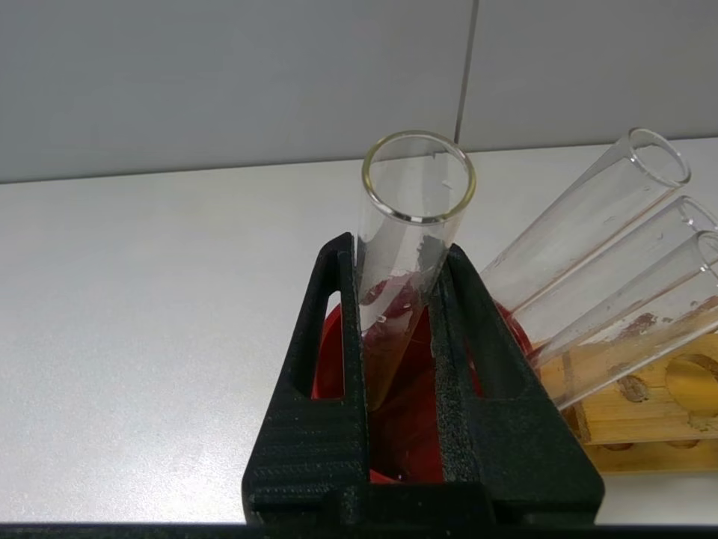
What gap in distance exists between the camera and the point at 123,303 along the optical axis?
306mm

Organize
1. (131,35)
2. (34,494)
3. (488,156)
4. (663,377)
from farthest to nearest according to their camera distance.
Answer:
1. (488,156)
2. (131,35)
3. (34,494)
4. (663,377)

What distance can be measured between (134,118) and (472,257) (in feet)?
0.80

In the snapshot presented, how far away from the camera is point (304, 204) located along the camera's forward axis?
1.110ft

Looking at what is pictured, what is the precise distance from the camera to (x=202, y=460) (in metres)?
0.25

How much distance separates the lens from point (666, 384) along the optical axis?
16.7cm

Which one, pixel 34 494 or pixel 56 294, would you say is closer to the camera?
pixel 34 494

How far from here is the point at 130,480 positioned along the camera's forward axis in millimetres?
248

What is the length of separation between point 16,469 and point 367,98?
29.6 centimetres

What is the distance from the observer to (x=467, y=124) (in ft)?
1.09

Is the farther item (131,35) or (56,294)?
(56,294)

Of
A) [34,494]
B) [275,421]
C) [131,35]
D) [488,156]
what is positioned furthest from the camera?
[488,156]

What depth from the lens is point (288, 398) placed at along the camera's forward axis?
0.271ft

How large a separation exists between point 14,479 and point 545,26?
1.261ft

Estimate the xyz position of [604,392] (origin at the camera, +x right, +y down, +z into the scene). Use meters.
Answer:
(0.084, 0.042, 0.167)

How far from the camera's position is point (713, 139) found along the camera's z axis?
1.139 feet

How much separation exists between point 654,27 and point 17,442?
16.92 inches

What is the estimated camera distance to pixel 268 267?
31.2cm

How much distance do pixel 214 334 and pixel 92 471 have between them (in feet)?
0.31

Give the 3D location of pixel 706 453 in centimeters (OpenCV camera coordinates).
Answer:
(16.0, 8.5, 22.5)

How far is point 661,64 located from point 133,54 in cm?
32.0

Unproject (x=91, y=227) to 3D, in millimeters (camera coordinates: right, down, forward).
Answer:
(-193, -31, 342)

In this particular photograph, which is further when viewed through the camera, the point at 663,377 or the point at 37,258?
the point at 37,258
